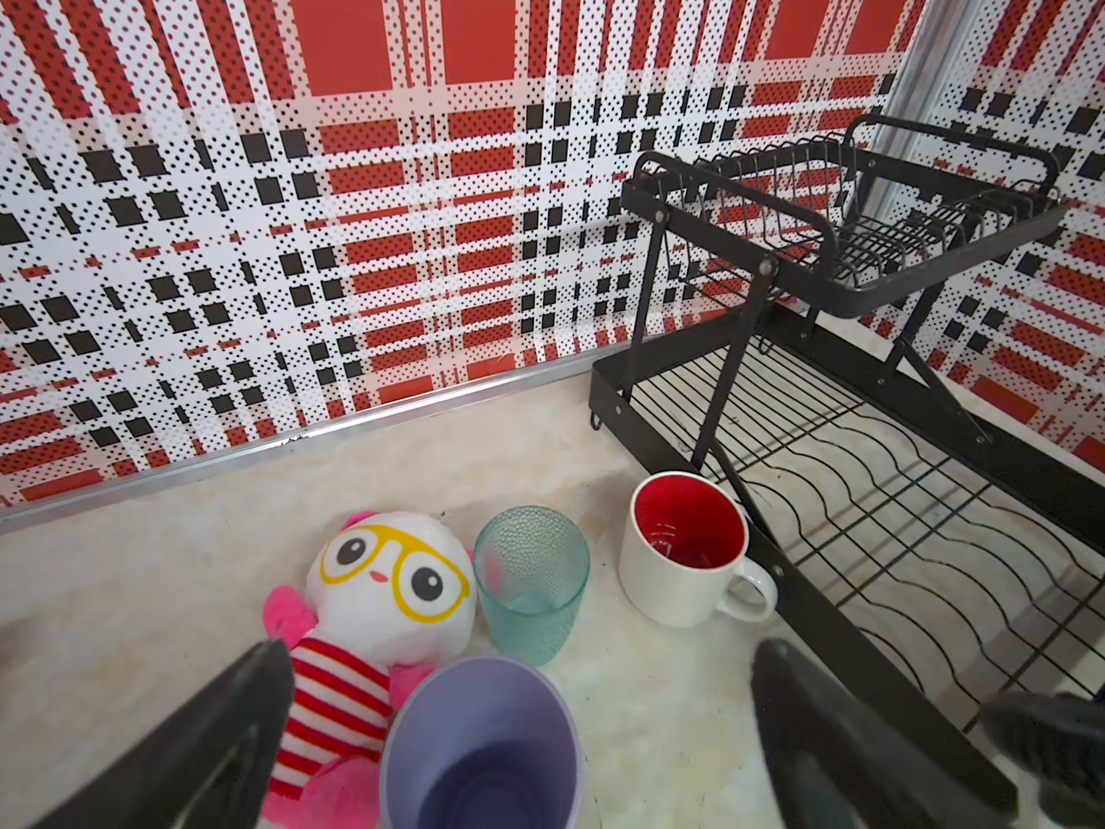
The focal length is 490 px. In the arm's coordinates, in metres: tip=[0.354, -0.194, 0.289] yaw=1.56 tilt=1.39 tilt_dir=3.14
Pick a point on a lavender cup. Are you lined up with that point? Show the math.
Lavender cup: pixel (482, 742)
Where the gripper would land if lowered vertically: below the picture
Offset right in the picture ≈ -0.023 m
Offset up in the picture ≈ 0.065 m
Picture right, in the arm's axes = (cos(yaw), sin(yaw)) = (cos(1.56), sin(1.56)) = (0.011, 1.000)
Picture up, in the arm's axes = (-sin(yaw), cos(yaw)) = (-1.000, 0.011)
Move = offset right × picture right + offset up × picture up = -0.023 × (0.011, 1.000) + 0.065 × (-1.000, 0.011) = (-0.065, -0.022) m
New position = tip + move = (0.354, -0.194) + (-0.065, -0.022) = (0.289, -0.216) m
Distance to move = √((-0.065)² + (-0.022)²) = 0.069 m
Lined up (within 0.02 m)? 0.069 ≥ 0.02, so no
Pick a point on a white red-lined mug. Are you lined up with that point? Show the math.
White red-lined mug: pixel (685, 547)
Where the gripper would land if lowered vertically: below the picture
Offset right in the picture ≈ 0.140 m
Offset up in the picture ≈ 0.209 m
Picture right, in the arm's axes = (cos(yaw), sin(yaw)) = (cos(1.56), sin(1.56)) = (0.011, 1.000)
Picture up, in the arm's axes = (-sin(yaw), cos(yaw)) = (-1.000, 0.011)
Move = offset right × picture right + offset up × picture up = 0.140 × (0.011, 1.000) + 0.209 × (-1.000, 0.011) = (-0.207, 0.142) m
New position = tip + move = (0.354, -0.194) + (-0.207, 0.142) = (0.147, -0.052) m
Distance to move = √((-0.207)² + 0.142²) = 0.251 m
Lined up (within 0.02 m)? 0.251 ≥ 0.02, so no
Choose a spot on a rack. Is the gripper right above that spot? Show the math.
Rack: pixel (738, 254)
Where the gripper would land if lowered vertically: below the picture
Offset right in the picture ≈ 0.146 m
Offset up in the picture ≈ 0.264 m
Picture right, in the arm's axes = (cos(yaw), sin(yaw)) = (cos(1.56), sin(1.56)) = (0.011, 1.000)
Picture up, in the arm's axes = (-sin(yaw), cos(yaw)) = (-1.000, 0.011)
Move = offset right × picture right + offset up × picture up = 0.146 × (0.011, 1.000) + 0.264 × (-1.000, 0.011) = (-0.262, 0.149) m
New position = tip + move = (0.354, -0.194) + (-0.262, 0.149) = (0.092, -0.045) m
Distance to move = √((-0.262)² + 0.149²) = 0.301 m
Lined up (within 0.02 m)? 0.301 ≥ 0.02, so no
